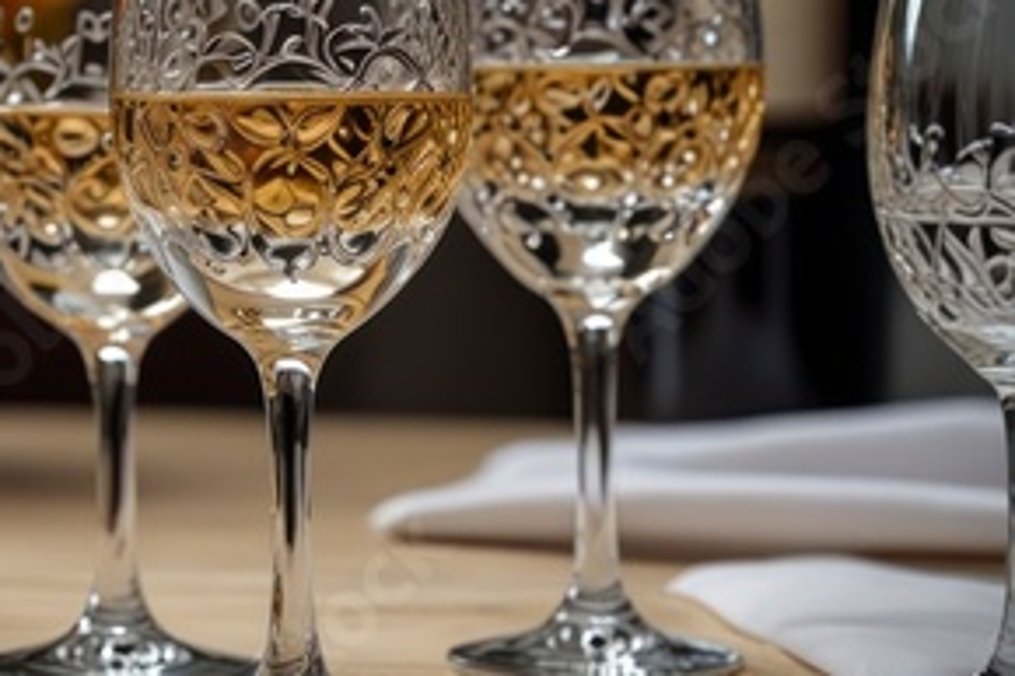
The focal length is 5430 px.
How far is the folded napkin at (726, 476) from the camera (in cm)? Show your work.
Edges: (378, 504), (1007, 504)
True size ≈ 17.8 cm
Apparent size = 1007 - 378 = 629 px
Depth = focal length × true size / apparent size = 5430 × 17.8 / 629 = 153.7 cm
